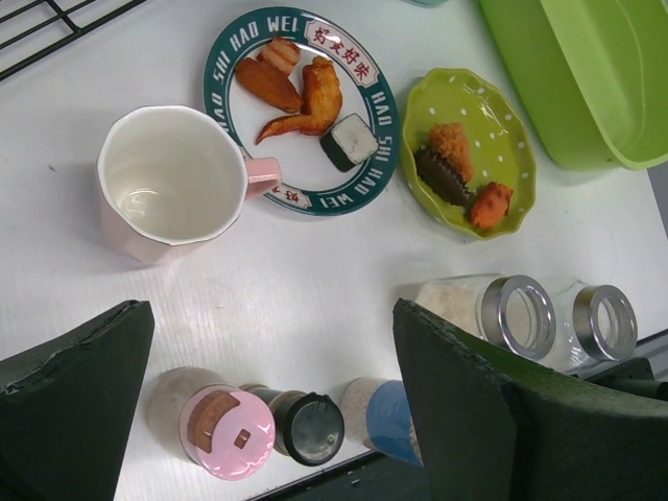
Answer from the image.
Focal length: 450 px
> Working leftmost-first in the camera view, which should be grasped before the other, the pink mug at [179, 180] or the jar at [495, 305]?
The pink mug.
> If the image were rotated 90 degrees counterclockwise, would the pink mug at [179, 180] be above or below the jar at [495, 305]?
Below.
